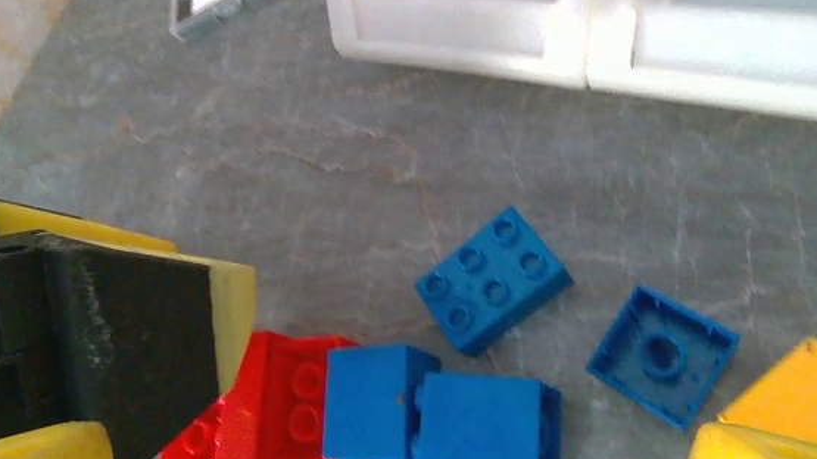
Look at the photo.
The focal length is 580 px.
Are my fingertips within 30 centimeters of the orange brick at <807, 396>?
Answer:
yes
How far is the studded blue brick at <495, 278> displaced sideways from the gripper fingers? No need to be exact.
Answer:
right: 3 centimeters
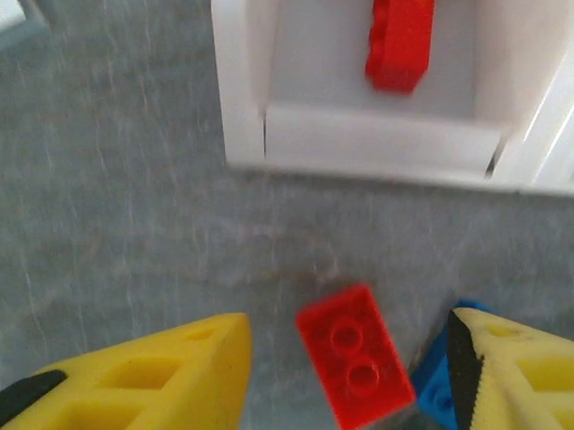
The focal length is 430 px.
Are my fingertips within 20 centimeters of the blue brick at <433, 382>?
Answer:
yes
